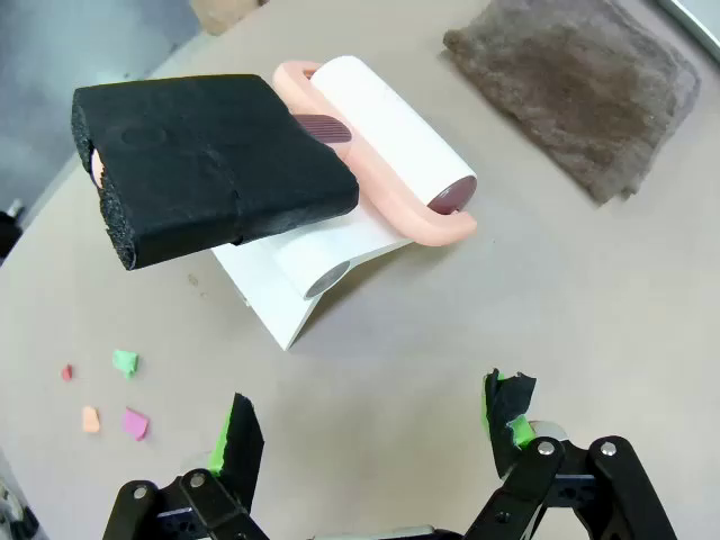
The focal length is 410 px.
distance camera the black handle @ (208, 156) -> About 119 mm from the camera.
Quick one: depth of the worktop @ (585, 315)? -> Somewhere near 225 mm.
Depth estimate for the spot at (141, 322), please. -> Around 257 mm.
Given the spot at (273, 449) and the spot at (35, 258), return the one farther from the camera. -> The spot at (35, 258), by depth.
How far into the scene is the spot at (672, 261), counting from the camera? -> About 221 mm from the camera.
